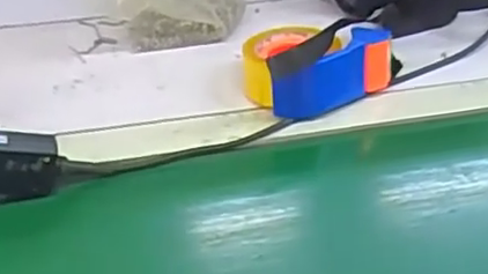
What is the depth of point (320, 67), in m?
0.751
